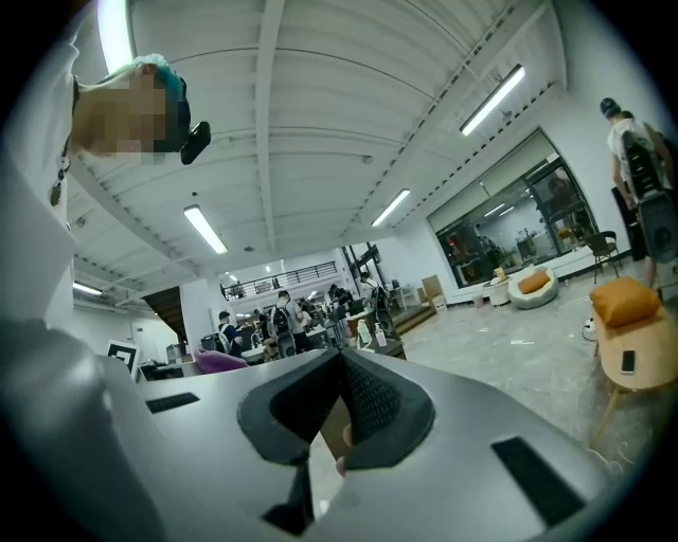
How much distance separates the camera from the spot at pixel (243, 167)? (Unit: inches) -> 56.5
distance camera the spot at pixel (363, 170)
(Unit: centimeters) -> 218.6
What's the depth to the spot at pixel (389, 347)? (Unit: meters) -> 1.110
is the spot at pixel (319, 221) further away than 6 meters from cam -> No.
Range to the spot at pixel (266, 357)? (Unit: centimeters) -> 302.8
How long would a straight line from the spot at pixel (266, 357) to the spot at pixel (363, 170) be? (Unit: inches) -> 156.4
